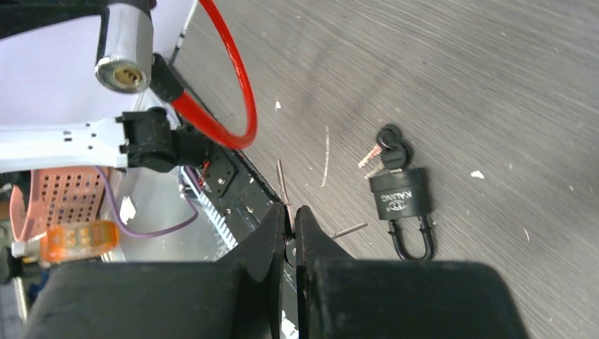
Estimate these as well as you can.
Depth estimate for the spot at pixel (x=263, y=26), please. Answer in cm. Around 47.9 cm
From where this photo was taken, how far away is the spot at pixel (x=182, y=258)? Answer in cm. Around 60.4 cm
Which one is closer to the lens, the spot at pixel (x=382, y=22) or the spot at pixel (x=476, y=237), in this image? The spot at pixel (x=476, y=237)
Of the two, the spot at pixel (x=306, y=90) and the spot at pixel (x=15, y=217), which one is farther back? The spot at pixel (x=15, y=217)
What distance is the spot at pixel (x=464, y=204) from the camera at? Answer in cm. Around 29.6 cm
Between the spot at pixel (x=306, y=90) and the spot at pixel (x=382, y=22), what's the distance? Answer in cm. Around 12.5 cm
